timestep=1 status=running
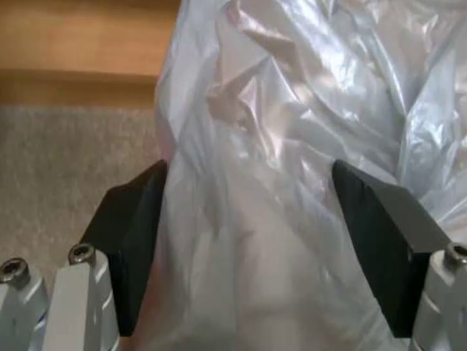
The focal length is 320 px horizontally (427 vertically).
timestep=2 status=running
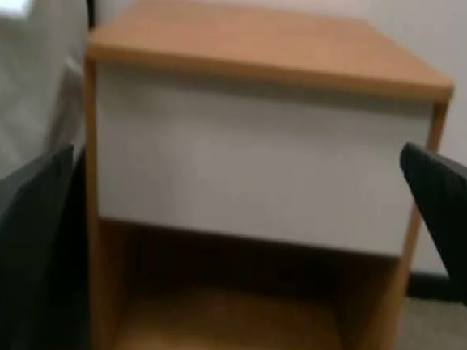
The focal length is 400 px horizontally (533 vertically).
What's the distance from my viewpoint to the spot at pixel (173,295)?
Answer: 27.7 inches
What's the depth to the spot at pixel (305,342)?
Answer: 26.0 inches
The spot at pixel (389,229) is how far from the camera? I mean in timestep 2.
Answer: 18.5 inches
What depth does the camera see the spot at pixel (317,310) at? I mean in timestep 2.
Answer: 28.2 inches
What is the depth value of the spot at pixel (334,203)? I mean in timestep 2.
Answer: 18.1 inches
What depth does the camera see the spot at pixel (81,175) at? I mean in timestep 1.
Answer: 15.1 inches
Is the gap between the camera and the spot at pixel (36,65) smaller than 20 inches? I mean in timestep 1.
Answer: yes
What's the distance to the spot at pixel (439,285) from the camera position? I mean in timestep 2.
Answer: 34.9 inches
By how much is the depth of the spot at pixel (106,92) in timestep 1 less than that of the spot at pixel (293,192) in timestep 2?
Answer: 2.6 inches
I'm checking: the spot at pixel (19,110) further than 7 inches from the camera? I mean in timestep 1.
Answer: yes
